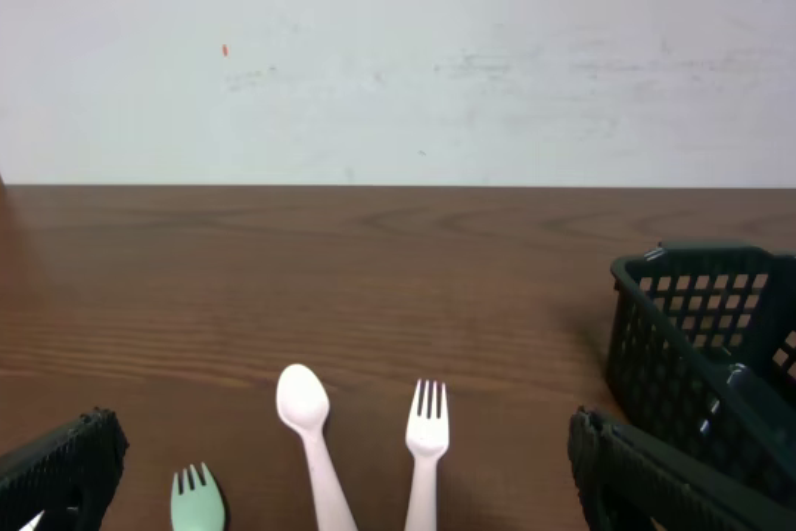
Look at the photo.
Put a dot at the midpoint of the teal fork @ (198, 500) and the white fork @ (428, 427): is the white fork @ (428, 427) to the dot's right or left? right
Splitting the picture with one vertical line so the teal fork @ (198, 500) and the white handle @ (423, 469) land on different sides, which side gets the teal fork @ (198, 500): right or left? left
